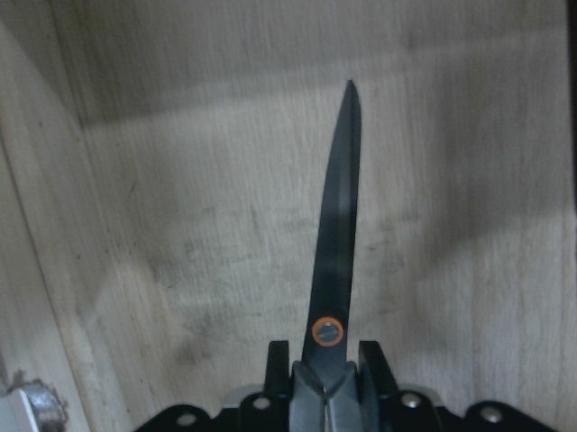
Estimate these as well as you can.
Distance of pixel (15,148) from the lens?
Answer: 137 mm
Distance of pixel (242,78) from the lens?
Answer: 171 mm
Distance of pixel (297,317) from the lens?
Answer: 195 mm
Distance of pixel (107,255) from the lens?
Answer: 182 mm
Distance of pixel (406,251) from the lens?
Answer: 187 mm
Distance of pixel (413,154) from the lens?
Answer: 177 mm
